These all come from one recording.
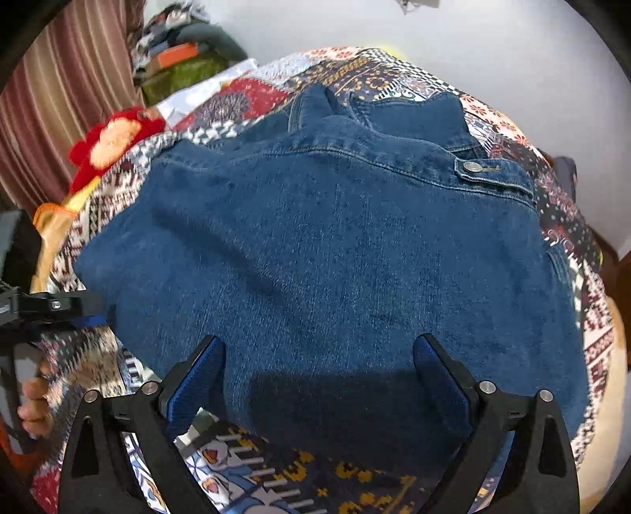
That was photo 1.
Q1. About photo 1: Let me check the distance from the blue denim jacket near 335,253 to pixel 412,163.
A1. about 0.093 m

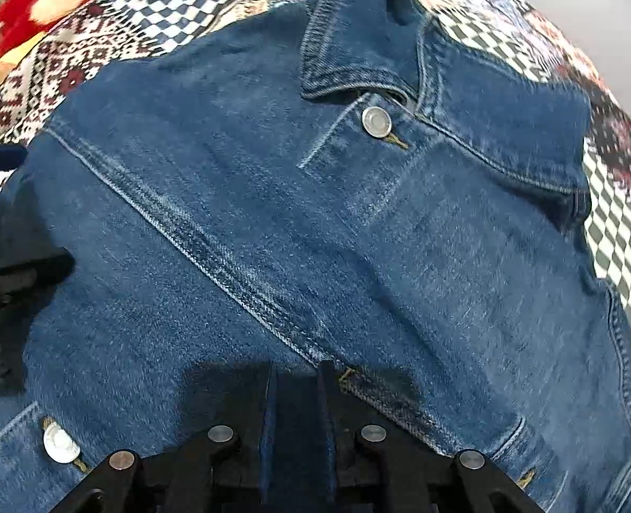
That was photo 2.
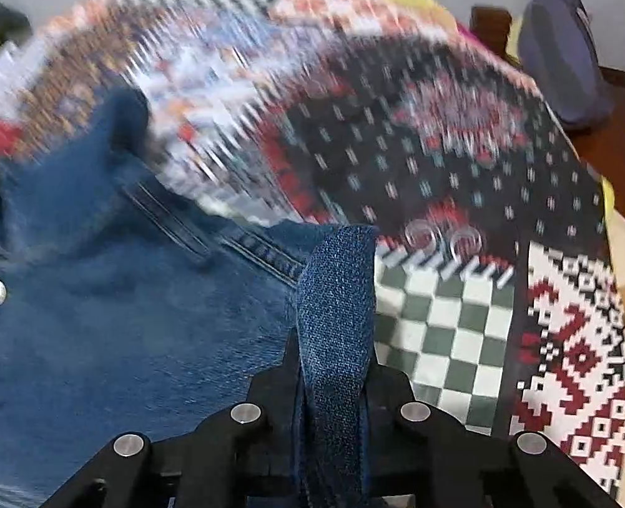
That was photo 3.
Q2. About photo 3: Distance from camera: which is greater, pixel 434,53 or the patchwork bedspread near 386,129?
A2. pixel 434,53

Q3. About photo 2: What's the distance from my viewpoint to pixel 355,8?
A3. about 0.145 m

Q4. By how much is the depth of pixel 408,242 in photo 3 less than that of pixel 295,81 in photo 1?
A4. 0.171 m

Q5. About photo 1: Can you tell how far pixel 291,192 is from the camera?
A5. about 0.145 m

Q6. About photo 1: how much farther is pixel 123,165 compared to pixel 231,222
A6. about 0.116 m

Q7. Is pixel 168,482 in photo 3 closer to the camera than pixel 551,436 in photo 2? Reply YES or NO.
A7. YES

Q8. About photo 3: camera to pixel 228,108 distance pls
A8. about 0.249 m

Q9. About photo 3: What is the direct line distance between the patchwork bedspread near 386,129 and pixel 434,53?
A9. about 0.126 m

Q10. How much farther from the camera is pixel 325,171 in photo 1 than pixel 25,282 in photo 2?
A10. 0.056 m

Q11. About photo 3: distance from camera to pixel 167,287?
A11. about 0.172 m

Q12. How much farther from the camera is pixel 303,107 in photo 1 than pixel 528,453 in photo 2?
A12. 0.094 m

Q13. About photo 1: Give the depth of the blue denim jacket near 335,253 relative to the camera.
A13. about 0.131 m

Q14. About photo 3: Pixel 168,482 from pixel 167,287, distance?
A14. about 0.120 m

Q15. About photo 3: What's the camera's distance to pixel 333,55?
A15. about 0.308 m

